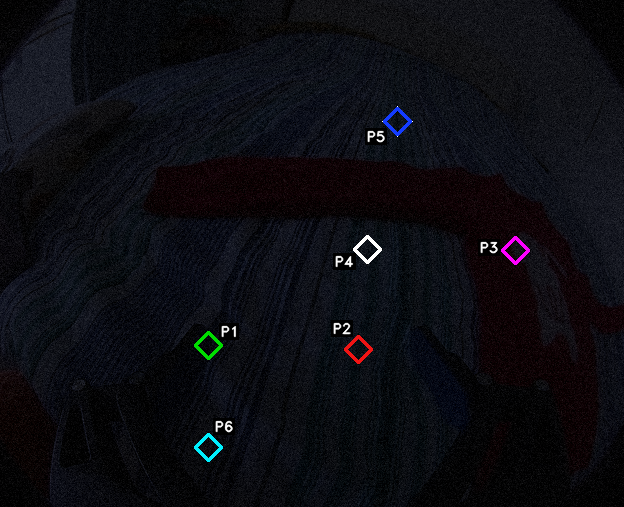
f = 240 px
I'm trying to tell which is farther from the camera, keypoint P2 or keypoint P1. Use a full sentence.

From the camera's viewpoint, the farther of keypoint P2 and keypoint P1 is keypoint P2.

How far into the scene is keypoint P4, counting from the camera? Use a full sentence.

The camera depth at keypoint P4 is 188 millimetres.

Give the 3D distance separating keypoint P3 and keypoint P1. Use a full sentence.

The estimated distance from keypoint P1 to keypoint P3 is 361 millimetres.

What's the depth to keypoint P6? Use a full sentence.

By my estimate, keypoint P6 is 82 millimetres from the camera.

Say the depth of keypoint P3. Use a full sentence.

The camera sees keypoint P3 at a depth of 241 millimetres.

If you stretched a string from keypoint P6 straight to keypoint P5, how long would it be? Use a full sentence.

From keypoint P6 to keypoint P5 it is 568 millimetres.

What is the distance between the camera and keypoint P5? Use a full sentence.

The camera sees keypoint P5 at a depth of 429 millimetres.

